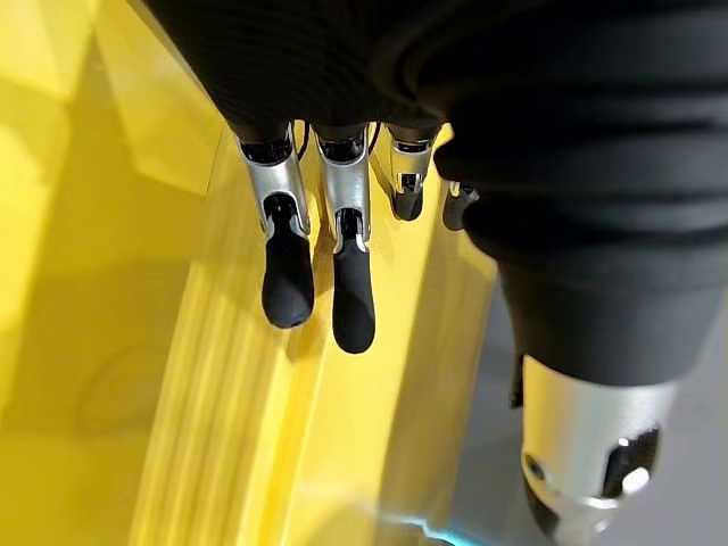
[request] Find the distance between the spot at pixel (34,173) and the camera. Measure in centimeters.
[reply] Maybe 25.3 cm.
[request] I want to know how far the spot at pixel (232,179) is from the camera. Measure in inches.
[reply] It's roughly 5.7 in from the lens.
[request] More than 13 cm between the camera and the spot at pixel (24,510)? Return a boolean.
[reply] True
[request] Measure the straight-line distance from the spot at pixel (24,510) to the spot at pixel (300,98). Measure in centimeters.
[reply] Estimated: 38.4 cm.
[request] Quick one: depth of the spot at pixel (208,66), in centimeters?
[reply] 8.0 cm from the camera.
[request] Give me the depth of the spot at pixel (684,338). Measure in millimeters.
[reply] Maybe 55 mm.
